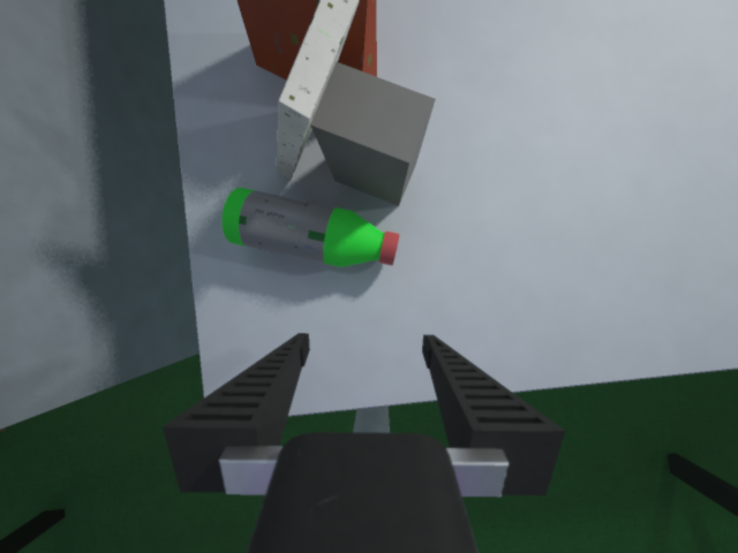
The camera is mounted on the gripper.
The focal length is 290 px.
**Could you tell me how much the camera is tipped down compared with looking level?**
87 deg

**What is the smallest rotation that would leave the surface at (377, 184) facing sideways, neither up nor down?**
0 deg

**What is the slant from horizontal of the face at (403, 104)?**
0 deg

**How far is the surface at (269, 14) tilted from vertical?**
15 deg

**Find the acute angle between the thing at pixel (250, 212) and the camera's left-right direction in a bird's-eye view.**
12 deg

